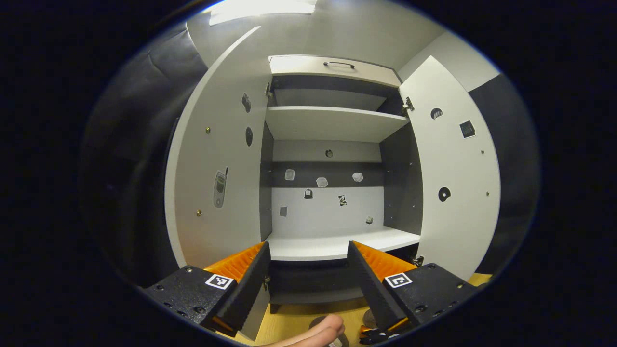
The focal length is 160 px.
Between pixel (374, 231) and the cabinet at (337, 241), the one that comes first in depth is the cabinet at (337, 241).
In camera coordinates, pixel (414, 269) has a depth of 62 mm.
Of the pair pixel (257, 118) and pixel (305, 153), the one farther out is pixel (305, 153).
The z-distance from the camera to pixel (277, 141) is 632 mm.
